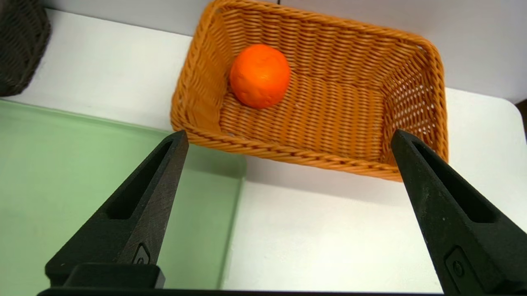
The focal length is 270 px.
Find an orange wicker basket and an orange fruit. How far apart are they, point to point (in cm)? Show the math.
Orange wicker basket: pixel (367, 89), depth ≈ 38.7 cm
Orange fruit: pixel (260, 70), depth ≈ 30.1 cm
Offset in the image plane ≈ 15.3 cm
Depth offset = 38.7 - 30.1 = 8.6 cm
Distance = √(offset in the image plane² + depth offset²) = √(15.3² + 8.6²) = 17.6 cm
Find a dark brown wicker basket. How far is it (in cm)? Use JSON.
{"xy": [24, 23], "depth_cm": 32.3}
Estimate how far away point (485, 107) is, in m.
0.423
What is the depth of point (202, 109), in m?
0.314
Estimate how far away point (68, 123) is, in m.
0.345
